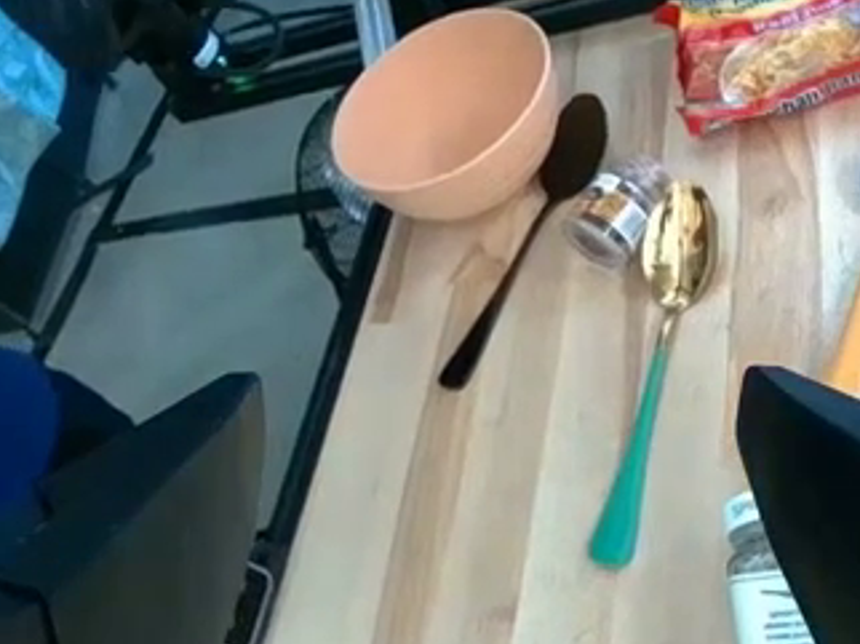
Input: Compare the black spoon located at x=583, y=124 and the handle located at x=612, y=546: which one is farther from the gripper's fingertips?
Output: black spoon
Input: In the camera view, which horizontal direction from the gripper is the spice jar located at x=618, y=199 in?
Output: right
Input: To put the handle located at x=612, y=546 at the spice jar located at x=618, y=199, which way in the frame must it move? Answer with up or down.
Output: up
